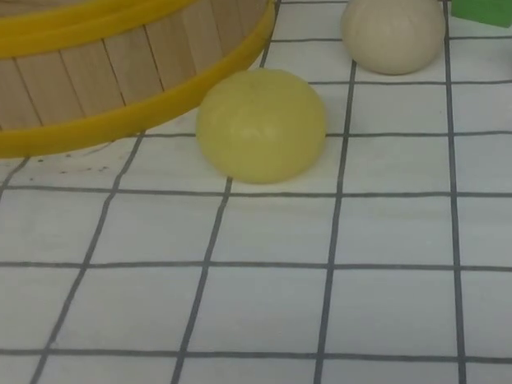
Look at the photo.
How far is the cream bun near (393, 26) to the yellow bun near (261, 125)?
approximately 8.9 centimeters
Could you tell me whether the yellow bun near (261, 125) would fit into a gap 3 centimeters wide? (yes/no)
no
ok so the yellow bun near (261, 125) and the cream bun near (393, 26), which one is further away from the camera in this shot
the cream bun
